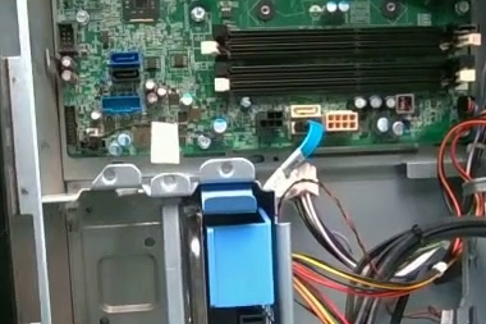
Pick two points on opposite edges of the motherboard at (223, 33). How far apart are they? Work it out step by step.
Real size ~ 23.7 cm
Edges: (55, 33), (477, 33)
Size in pixels = 477 - 55 = 422 px
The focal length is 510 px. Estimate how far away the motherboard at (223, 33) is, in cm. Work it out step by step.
Depth = focal length * real size / size in pixels = 510 * 23.7 / 422 = 28.6 cm
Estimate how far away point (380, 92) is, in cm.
29.9
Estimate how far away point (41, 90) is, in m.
0.26
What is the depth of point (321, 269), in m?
0.26
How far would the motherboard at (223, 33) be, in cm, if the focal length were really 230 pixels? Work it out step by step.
Depth = focal length * real size / size in pixels = 230 * 23.7 / 422 = 12.9 cm
